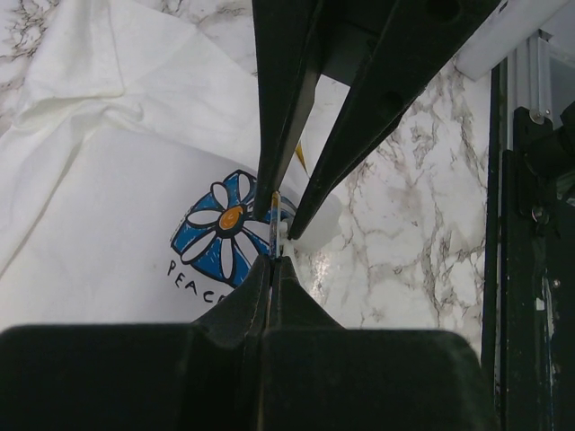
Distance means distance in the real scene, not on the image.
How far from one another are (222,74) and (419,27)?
1.241ft

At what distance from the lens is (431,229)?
44.9cm

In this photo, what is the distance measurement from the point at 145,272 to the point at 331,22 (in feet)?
0.937

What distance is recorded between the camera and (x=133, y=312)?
32.2 centimetres

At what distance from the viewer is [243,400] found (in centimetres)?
6.0

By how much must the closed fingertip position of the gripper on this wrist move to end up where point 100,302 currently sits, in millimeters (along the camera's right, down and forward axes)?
(-166, 56, 167)

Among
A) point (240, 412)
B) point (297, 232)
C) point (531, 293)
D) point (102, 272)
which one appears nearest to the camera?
point (240, 412)

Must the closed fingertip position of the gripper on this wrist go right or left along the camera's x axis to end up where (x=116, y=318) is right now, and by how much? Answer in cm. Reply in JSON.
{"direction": "left", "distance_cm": 15.1}

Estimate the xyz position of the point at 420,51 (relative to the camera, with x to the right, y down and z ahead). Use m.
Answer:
(0.035, -0.046, 0.095)

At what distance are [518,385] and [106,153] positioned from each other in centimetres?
53.5

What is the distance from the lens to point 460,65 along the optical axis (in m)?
0.559

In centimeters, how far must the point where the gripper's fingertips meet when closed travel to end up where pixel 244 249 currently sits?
4.6

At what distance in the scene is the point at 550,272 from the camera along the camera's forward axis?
0.480m

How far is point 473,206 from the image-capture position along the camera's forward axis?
48.1cm

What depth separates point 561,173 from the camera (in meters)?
0.502

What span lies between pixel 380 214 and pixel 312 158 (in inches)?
4.27

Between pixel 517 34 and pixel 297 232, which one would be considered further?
pixel 517 34

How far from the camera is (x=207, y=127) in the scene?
0.399 meters

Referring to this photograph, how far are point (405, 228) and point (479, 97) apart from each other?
0.287 meters

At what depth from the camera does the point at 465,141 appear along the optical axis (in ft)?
1.697

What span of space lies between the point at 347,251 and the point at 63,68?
35.5 centimetres

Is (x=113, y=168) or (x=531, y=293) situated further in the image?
(x=531, y=293)

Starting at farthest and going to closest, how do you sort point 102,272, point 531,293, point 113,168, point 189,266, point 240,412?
point 531,293
point 113,168
point 102,272
point 189,266
point 240,412

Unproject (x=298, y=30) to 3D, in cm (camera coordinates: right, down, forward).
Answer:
(0.3, -5.7, 10.6)

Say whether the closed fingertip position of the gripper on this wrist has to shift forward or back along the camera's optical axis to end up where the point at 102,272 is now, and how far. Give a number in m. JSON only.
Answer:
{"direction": "forward", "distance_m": 0.175}

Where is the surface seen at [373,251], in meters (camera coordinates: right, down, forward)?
(0.098, 0.038, 0.414)

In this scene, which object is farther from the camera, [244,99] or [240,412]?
[244,99]
